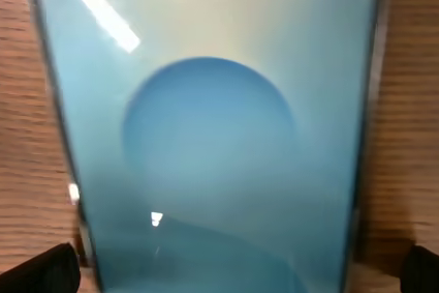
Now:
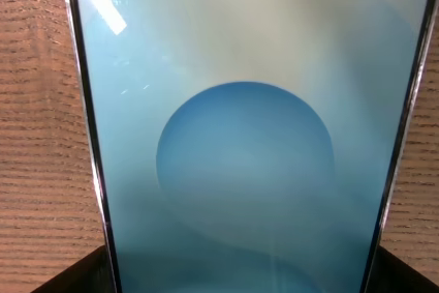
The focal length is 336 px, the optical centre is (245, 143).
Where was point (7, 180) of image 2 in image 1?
out of view
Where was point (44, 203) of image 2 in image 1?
out of view
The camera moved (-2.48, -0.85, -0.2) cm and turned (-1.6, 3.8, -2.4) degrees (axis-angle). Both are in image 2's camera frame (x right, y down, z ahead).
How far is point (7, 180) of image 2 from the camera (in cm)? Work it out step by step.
Match in image 1: out of view, so can't triangulate
Depth by eye: about 8.7 cm
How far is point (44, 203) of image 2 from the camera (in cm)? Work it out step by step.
Match in image 1: out of view, so can't triangulate
Depth by eye: about 9.0 cm
